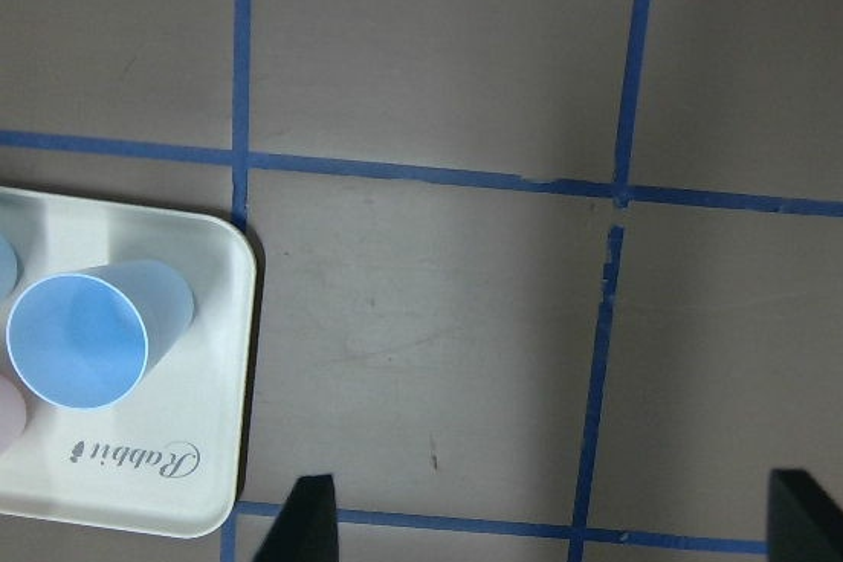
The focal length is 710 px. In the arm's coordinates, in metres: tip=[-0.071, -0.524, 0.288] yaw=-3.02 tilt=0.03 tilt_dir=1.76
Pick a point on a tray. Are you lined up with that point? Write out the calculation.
Tray: pixel (147, 463)
Going straight down, the gripper lands at: (514, 257)
Offset right in the image ≈ -0.253 m
Offset up in the image ≈ -0.137 m
Image right, in the arm's axes = (cos(yaw), sin(yaw)) = (cos(-3.02), sin(-3.02)) = (-0.993, -0.121)
Image up, in the arm's axes = (-sin(yaw), cos(yaw)) = (0.121, -0.993)
Move = offset right × image right + offset up × image up = -0.253 × (-0.993, -0.121) + (-0.137) × (0.121, -0.993) = (0.235, 0.167) m
New position = tip + move = (-0.071, -0.524) + (0.235, 0.167) = (0.164, -0.357) m
Length of the move = √(0.235² + 0.167²) = 0.288 m
Lined up (within 0.02 m)? 0.288 ≥ 0.02, so no
